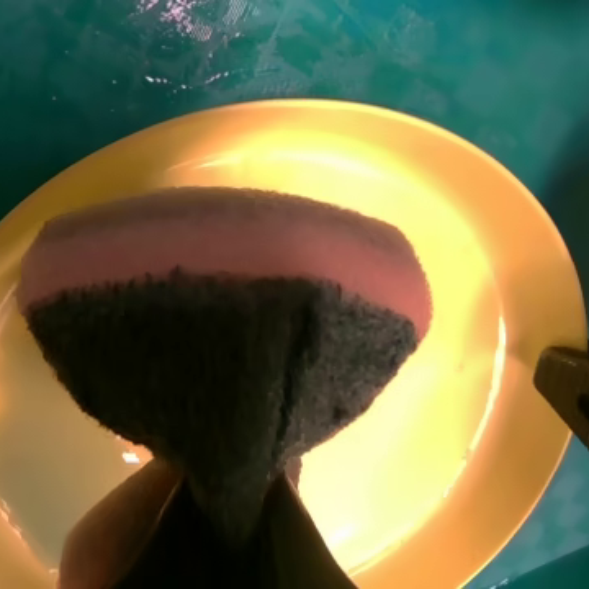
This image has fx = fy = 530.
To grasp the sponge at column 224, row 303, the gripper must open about 5cm.
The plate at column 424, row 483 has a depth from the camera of 18cm.
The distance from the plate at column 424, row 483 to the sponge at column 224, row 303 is 15cm.
